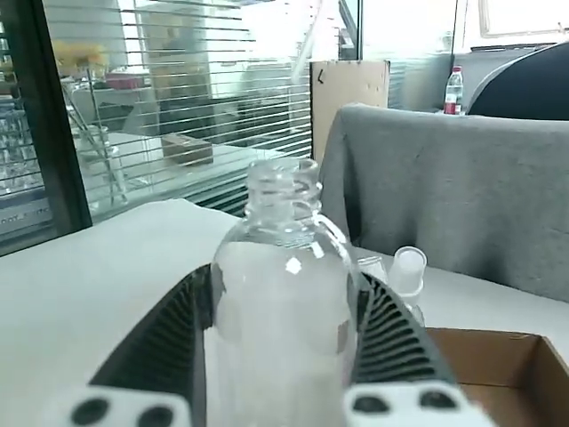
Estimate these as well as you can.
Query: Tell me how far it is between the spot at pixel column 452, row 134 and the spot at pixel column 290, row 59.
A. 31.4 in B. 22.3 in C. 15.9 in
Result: A
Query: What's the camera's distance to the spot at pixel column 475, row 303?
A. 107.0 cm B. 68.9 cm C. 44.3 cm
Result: C
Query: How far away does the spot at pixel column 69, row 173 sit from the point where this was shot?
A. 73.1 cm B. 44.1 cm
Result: A
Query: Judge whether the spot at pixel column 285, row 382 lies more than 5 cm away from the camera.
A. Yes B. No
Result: A
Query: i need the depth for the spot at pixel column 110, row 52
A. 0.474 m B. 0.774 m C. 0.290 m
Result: B
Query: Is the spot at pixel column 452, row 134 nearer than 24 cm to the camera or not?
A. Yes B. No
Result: B
